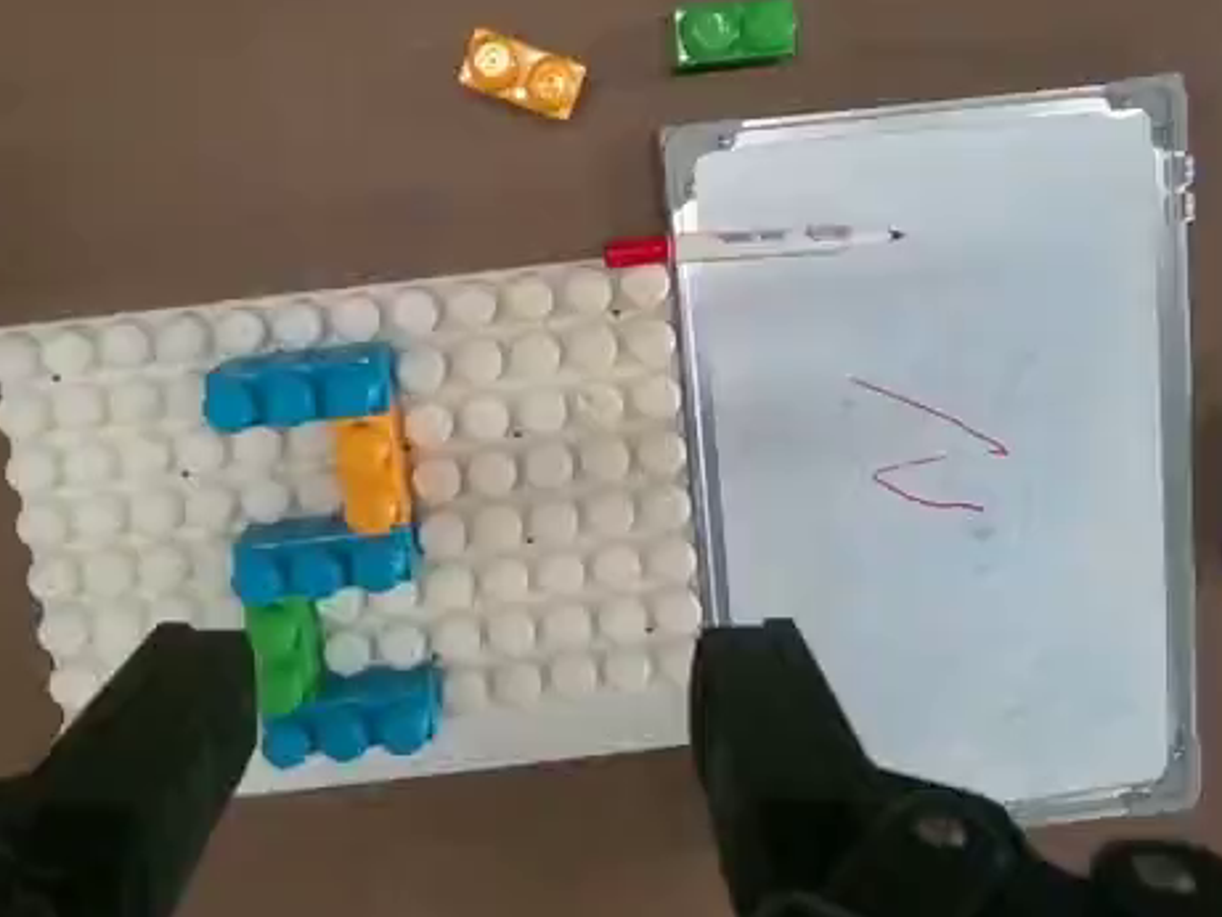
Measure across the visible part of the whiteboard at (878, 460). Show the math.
True size ≈ 27.5 cm
Edge pixels: (702, 471), (1168, 444)
Size in pixels = √((1168 − 702)² + (471 − 444)²) = 467 px
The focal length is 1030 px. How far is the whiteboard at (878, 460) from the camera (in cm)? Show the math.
Distance = focal length × true size / size in pixels = 1030 × 27.5 / 467 = 60.7 cm
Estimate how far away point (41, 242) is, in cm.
58.4
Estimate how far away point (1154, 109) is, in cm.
56.6
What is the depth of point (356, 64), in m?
0.574
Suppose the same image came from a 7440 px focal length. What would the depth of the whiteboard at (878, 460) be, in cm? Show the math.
Distance = focal length × true size / size in pixels = 7440 × 27.5 / 467 = 438.1 cm
